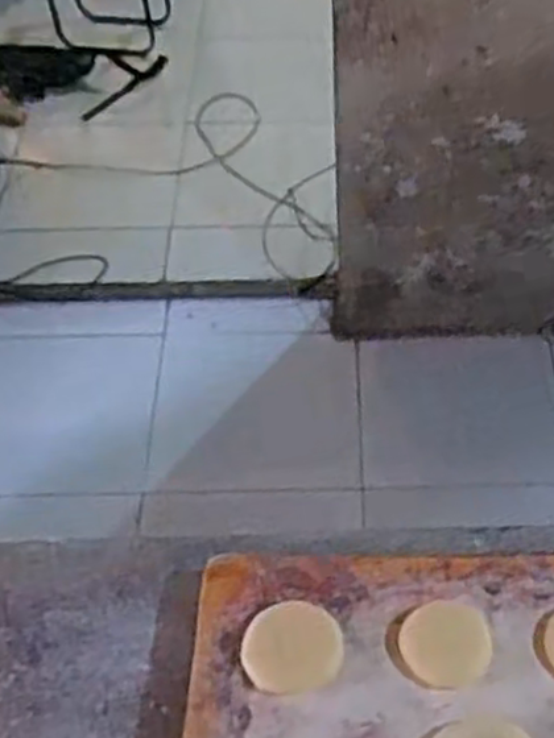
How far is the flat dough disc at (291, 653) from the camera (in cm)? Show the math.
Edge pixels: (240, 647), (344, 647)
Actual span ≈ 5.5 cm
Span in pixels = 344 - 240 = 104 px
Focal length ≈ 940 px
Distance = focal length × actual span / span in pixels = 940 × 5.5 / 104 = 49.7 cm
